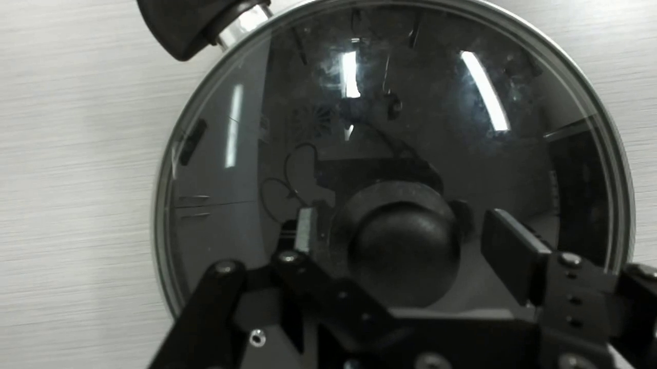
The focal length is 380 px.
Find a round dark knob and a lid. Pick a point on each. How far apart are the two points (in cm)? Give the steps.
Round dark knob: at (405, 256), depth: about 16.7 cm
Lid: at (410, 128), depth: about 19.9 cm
Difference across the image: about 6.2 cm
Depth difference = 19.9 - 16.7 = 3.2 cm
Straight-line distance = sqrt(difference across the image^2 + depth difference^2) = sqrt(6.2^2 + 3.2^2) = 7.0 cm
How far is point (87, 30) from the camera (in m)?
0.295
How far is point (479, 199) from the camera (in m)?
0.205
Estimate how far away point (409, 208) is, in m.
0.169
